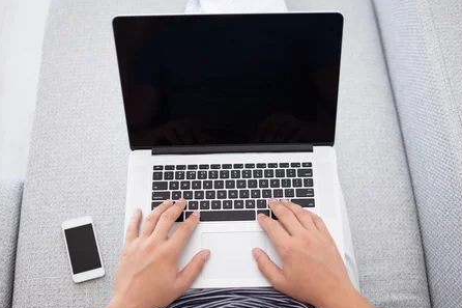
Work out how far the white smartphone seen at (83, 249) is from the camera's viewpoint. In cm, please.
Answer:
99.7 centimetres
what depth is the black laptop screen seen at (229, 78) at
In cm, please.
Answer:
89.5 centimetres
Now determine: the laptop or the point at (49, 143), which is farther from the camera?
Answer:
the point at (49, 143)
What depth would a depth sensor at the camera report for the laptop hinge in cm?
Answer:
94.7 centimetres
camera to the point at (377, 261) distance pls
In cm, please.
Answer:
101.4 centimetres
